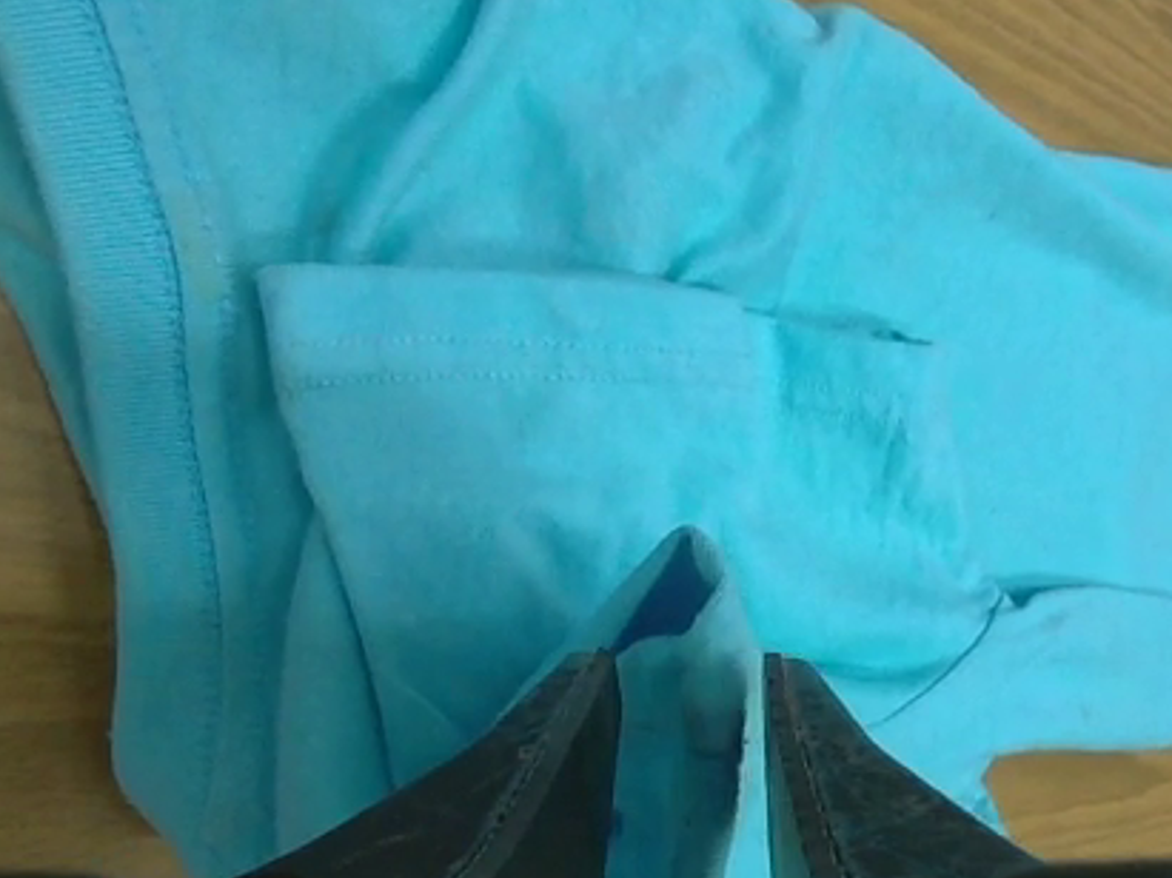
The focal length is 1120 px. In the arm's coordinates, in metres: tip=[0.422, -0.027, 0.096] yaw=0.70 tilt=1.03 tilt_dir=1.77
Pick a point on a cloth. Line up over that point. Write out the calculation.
Cloth: at (511, 289)
Going straight down, the gripper lands at: (688, 676)
Gap right in the image ≈ 0.004 m
Gap up in the image ≈ 0.061 m
Image right, in the arm's axes = (cos(yaw), sin(yaw)) = (cos(0.70), sin(0.70)) = (0.765, 0.644)
Image up, in the arm's axes = (-sin(yaw), cos(yaw)) = (-0.644, 0.765)
Move = gap right × image right + gap up × image up = 0.004 × (0.765, 0.644) + 0.061 × (-0.644, 0.765) = (-0.036, 0.049) m
Target = tip + move = (0.422, -0.027) + (-0.036, 0.049) = (0.386, 0.022) m
Distance to move = √((-0.036)² + 0.049²) = 0.061 m
Lined up to begin with (within 0.02 m)? 0.061 ≥ 0.02, so no
